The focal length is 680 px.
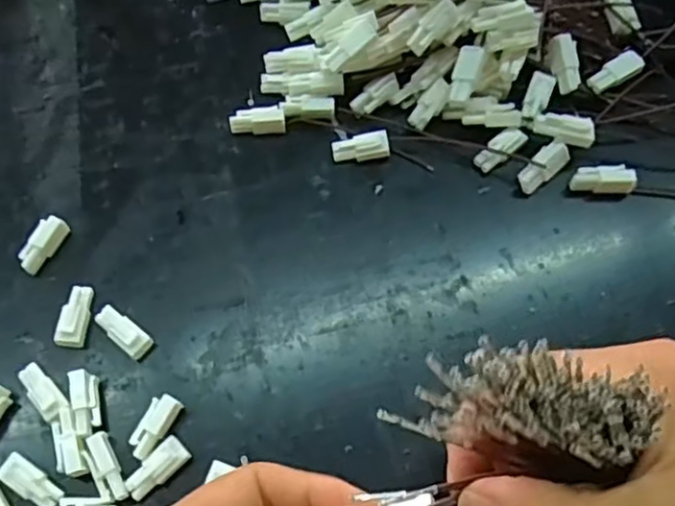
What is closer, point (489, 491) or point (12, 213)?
point (489, 491)

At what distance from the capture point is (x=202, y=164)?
1.007 ft

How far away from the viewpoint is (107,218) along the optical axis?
0.968 ft

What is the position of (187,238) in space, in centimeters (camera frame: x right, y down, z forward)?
(-6.5, -0.6, 29.1)

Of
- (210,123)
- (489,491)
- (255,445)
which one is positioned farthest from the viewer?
(210,123)

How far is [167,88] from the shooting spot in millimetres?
324

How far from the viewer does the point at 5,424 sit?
0.842 feet

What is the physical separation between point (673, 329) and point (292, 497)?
0.563 ft

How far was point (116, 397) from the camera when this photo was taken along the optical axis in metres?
0.263

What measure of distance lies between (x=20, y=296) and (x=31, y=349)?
0.025 metres

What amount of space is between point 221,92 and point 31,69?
0.317ft

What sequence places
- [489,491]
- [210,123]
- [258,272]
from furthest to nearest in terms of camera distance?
[210,123] > [258,272] > [489,491]

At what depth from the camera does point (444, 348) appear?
274 millimetres

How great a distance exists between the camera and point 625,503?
0.184 m

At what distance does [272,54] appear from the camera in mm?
317

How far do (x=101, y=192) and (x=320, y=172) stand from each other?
0.099m

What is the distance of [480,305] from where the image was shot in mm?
283

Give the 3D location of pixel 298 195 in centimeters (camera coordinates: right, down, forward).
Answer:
(-1.8, -2.6, 30.0)

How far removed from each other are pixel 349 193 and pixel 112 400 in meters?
0.133

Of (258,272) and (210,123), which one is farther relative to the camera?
(210,123)

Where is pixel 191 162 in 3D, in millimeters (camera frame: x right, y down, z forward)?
(-67, -41, 307)

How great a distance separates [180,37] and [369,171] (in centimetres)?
12.1
